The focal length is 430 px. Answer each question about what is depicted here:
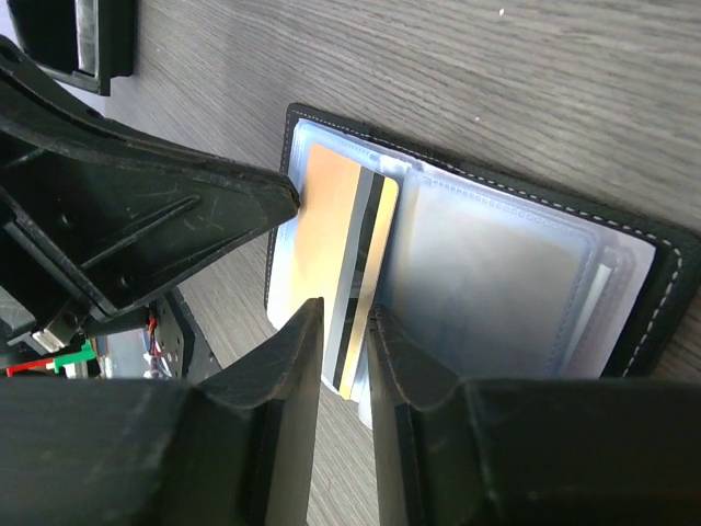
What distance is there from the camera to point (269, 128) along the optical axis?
8.09 inches

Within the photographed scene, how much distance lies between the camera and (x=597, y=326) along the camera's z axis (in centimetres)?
9.2

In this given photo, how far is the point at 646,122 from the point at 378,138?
0.254 feet

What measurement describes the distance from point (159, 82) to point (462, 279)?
317 millimetres

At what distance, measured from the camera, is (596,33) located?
90mm

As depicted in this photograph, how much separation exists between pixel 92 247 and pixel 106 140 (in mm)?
39

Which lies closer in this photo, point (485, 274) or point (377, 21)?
point (485, 274)

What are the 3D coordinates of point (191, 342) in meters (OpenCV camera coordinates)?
(-0.131, 0.065, 0.347)

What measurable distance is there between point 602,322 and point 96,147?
0.515 feet

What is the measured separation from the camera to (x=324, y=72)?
16.6 cm

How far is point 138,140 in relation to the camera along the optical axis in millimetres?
158

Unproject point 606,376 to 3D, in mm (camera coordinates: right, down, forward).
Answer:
(55, 25, 92)

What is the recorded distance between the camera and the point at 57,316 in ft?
0.488

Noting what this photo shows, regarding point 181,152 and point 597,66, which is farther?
point 181,152

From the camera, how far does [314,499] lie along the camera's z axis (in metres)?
0.220

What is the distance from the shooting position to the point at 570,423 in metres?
0.033

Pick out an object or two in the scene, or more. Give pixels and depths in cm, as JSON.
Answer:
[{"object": "card holder", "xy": [493, 264], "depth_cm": 11.0}]
